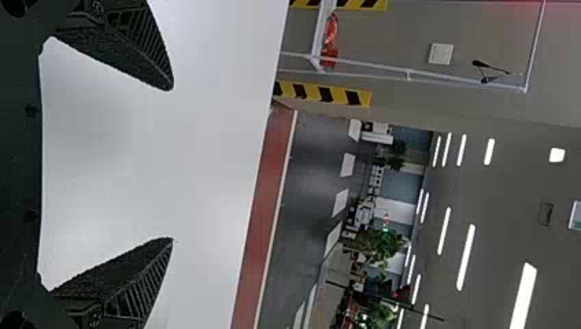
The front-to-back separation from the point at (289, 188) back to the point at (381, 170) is 9.59 meters.
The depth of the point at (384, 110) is 2.04 meters.
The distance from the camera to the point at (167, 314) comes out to 0.34 meters.
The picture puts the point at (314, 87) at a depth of 2.07 meters.
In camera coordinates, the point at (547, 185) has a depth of 3.31 meters.
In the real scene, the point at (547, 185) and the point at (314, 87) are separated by 3.10 meters, point to point.
